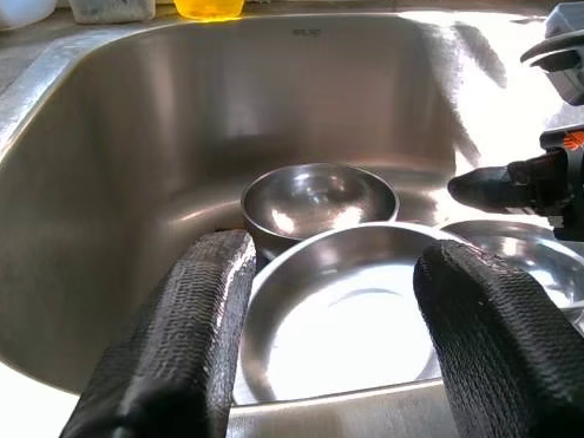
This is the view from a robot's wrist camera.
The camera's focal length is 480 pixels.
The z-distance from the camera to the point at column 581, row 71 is 20.3 centimeters.
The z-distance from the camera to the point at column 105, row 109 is 35.4 centimeters.
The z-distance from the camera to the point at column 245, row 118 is 49.3 centimeters.
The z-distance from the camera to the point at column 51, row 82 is 28.8 centimeters.
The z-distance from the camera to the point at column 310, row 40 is 48.1 centimeters.
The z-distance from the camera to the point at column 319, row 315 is 34.5 centimeters.
